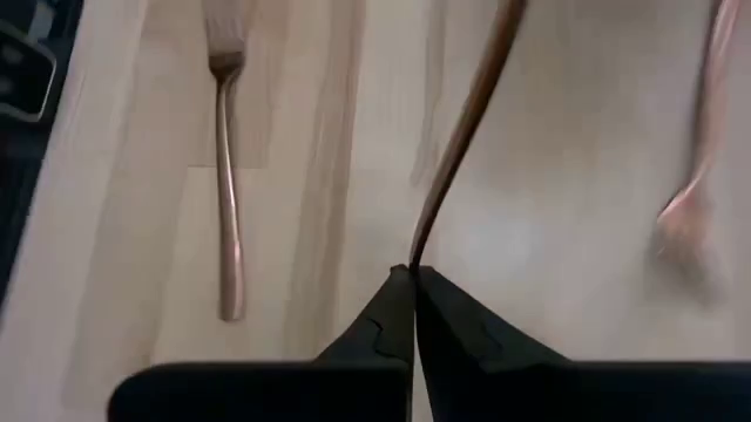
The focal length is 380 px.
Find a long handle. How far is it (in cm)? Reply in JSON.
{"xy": [230, 250], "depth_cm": 20.0}
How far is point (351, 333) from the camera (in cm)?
6.6
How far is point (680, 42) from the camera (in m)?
0.201
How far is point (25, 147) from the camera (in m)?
0.221
